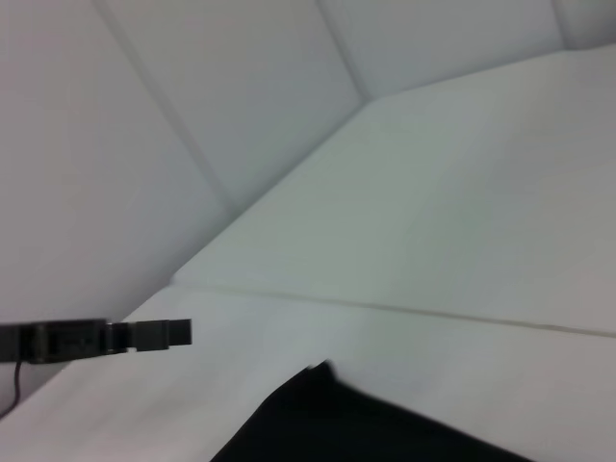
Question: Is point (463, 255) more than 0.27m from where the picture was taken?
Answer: yes

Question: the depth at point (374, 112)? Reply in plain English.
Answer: Somewhere near 1.098m.

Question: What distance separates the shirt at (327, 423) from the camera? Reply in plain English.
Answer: It's 0.447m away.

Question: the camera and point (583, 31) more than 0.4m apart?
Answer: yes

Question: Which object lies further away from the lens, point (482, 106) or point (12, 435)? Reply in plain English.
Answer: Point (482, 106), by depth.

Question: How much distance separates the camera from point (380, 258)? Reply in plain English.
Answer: 0.627m.

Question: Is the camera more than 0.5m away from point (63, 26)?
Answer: yes

